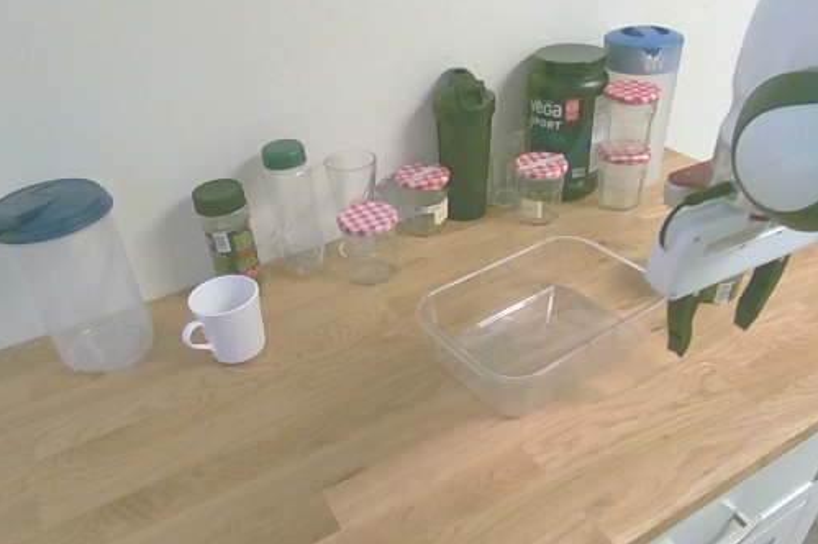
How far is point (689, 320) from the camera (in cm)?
60.2
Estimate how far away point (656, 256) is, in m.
0.55
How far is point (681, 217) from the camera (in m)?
0.52
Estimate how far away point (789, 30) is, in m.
0.44
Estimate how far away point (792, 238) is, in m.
0.58
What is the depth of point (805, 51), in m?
0.44
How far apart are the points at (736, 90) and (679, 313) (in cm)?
20.7
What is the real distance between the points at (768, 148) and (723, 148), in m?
0.14
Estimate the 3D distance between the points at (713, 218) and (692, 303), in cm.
9.7
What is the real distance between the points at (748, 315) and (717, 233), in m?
0.17
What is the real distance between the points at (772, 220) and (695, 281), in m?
0.08
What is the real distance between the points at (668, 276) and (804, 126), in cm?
19.1
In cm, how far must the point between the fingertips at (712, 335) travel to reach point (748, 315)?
4.2
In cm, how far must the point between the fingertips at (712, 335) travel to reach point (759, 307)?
5.2
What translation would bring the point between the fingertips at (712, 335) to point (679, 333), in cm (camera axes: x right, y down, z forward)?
-4.8, -0.3, -3.4
